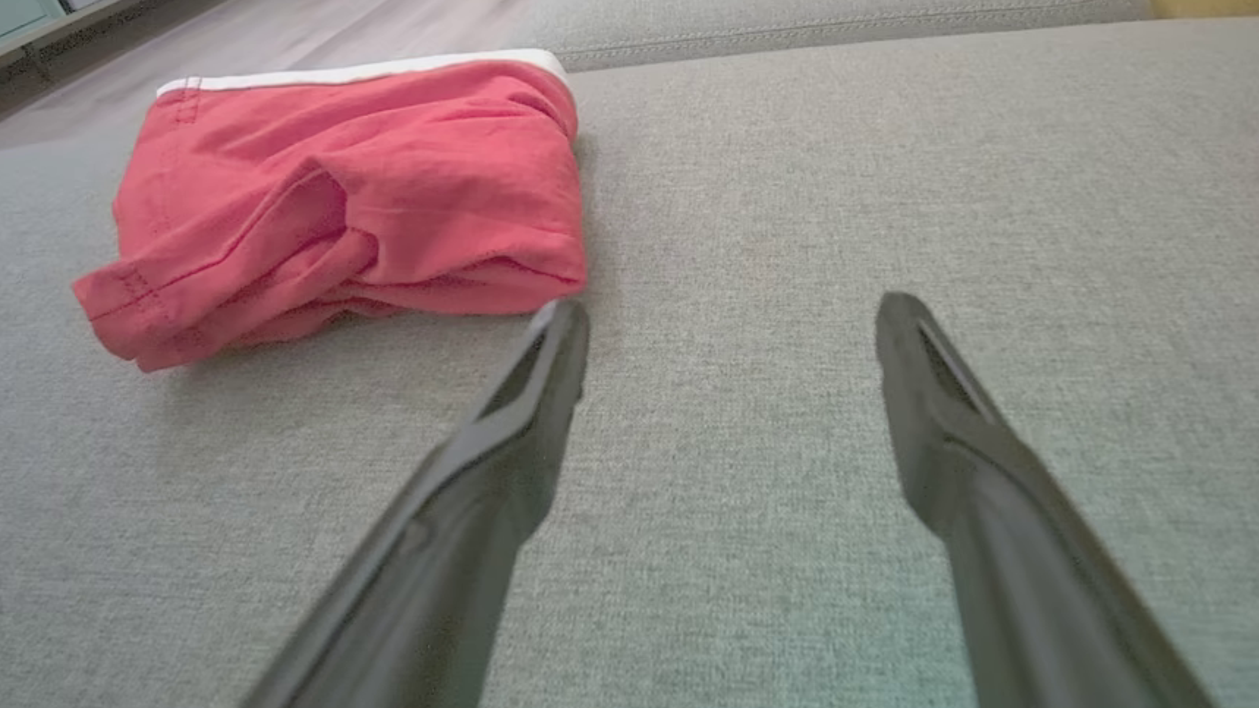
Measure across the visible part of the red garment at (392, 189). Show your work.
Actual size: about 14.7 cm
Edge pixels: (119, 232), (574, 161)
Size in pixels = sqrt((574 - 119)^2 + (232 - 161)^2) = 461 px
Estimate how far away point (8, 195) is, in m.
0.385
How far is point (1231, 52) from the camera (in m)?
0.338
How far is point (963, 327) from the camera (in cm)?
20.3
